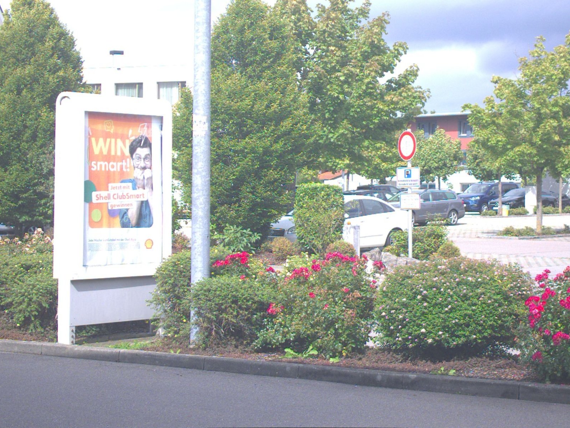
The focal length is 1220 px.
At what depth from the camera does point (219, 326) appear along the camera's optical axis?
11.8 m

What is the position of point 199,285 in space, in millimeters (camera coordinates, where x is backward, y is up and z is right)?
(-12824, -750, -900)

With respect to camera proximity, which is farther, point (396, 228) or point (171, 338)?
point (396, 228)

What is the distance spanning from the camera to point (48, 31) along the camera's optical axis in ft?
109

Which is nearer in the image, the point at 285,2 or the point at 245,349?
the point at 245,349

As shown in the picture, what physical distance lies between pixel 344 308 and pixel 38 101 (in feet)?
74.4

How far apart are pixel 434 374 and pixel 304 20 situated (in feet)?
71.4

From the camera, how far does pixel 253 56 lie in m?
27.0

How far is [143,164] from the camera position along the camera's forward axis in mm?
13647

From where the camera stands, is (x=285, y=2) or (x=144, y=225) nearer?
(x=144, y=225)

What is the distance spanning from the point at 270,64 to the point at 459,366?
17658 mm

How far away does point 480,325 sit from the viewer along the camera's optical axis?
33.3 ft

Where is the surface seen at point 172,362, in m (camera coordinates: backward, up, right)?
(-11.18, -1.35, -1.03)

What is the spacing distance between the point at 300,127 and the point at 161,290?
13.0m

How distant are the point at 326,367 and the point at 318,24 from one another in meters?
21.3

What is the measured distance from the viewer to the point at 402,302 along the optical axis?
34.2 feet

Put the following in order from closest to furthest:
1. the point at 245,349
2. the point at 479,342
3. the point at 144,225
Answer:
the point at 479,342 < the point at 245,349 < the point at 144,225

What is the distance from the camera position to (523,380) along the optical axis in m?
9.92

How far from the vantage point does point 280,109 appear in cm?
2643

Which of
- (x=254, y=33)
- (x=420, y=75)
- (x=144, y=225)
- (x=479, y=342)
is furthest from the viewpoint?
(x=420, y=75)

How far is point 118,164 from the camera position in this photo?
1339cm

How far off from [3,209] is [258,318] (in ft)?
73.6

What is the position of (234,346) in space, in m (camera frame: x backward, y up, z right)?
(-11.69, -1.26, -0.49)
